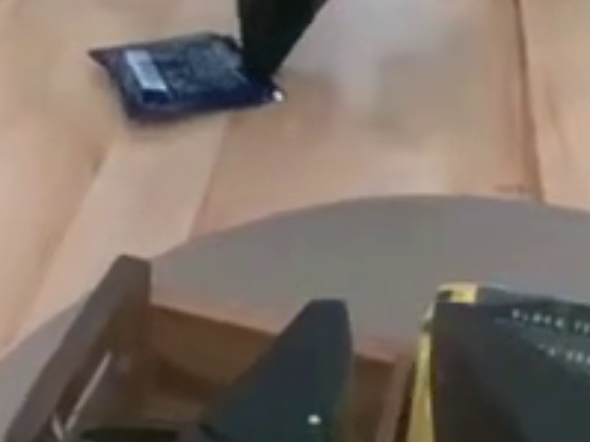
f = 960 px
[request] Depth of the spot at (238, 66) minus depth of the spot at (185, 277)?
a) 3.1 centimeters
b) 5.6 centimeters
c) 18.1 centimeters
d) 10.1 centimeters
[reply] d
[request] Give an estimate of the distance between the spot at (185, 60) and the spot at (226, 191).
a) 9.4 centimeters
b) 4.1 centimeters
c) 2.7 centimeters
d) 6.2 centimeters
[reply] a
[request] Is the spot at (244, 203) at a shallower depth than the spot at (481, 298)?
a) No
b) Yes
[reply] a
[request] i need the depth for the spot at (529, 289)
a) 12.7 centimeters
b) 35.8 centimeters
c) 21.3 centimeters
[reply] b
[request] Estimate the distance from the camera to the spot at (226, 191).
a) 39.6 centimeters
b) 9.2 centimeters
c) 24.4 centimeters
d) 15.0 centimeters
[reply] a
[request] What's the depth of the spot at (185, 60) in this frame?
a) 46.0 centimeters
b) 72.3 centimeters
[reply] a
